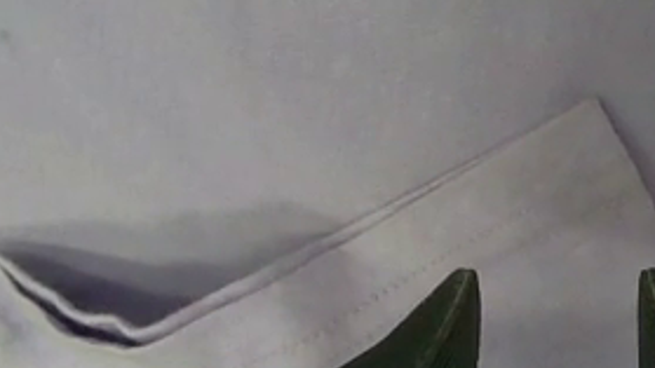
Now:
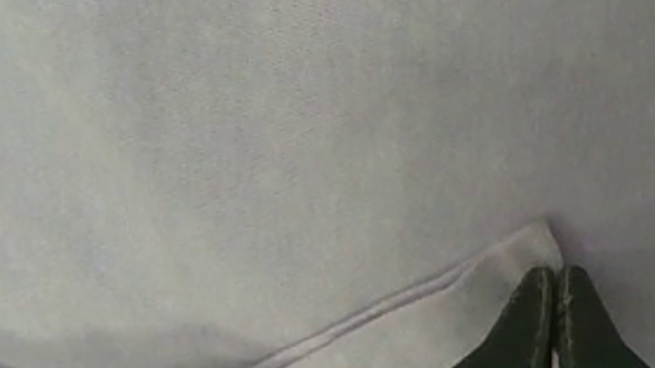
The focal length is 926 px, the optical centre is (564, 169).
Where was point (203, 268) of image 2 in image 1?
[282, 149]
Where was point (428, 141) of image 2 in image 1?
[479, 21]
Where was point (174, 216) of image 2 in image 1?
[259, 102]
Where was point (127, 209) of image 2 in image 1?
[219, 97]
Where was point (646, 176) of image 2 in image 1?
out of view
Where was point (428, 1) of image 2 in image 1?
out of view
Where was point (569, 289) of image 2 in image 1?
on the gripper
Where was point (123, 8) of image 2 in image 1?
out of view
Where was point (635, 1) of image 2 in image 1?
out of view
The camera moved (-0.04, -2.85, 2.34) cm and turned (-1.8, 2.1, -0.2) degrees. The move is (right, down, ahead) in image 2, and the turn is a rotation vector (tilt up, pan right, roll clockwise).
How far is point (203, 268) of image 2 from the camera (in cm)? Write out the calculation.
Same point in image 1: (282, 149)
Lens distortion: small
Corrected for the turn = (282, 149) rotated by (1.8, -2.1, 0.2) degrees = (244, 118)
Shift in y = 118 - 268 = -150 px
Pixels from centre = 118 - 169 = -51 px
Depth = (focal length * move down - pixels from centre * move ahead) / shift = (926 * (-2.85) - (-51) * 2.34) / (-150) = (-2639.1 - (-119.34)) / (-150) = -2519.76 / (-150) = 16.8 cm
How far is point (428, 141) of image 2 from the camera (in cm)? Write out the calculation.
Same point in image 1: (479, 21)
Lens distortion: small
Corrected for the turn = (479, 21) rotated by (1.8, -2.1, 0.2) degrees = (445, -10)
Shift in y = -10 - 141 = -151 px
Pixels from centre = -10 - 169 = -179 px
Depth = (focal length * move down - pixels from centre * move ahead) / shift = (926 * (-2.85) - (-179) * 2.34) / (-151) = (-2639.1 - (-418.86)) / (-151) = -2220.24 / (-151) = 14.7 cm
